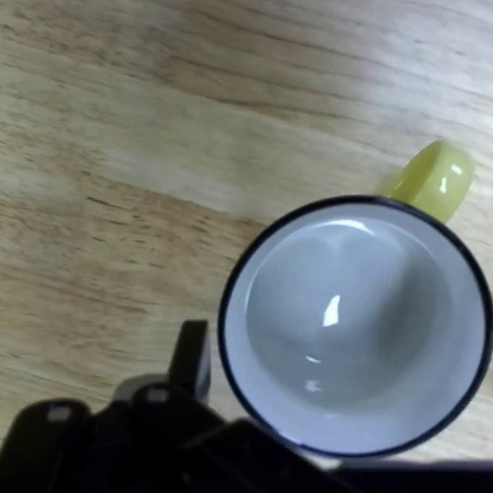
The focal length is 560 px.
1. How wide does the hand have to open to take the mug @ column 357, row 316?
95 mm.
